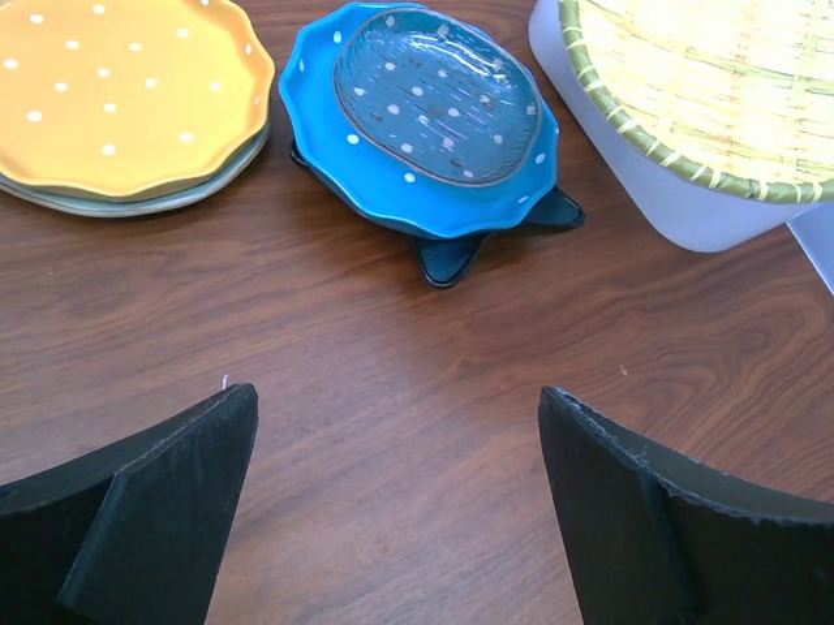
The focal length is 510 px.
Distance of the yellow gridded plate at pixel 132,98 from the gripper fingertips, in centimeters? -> 30.4 cm
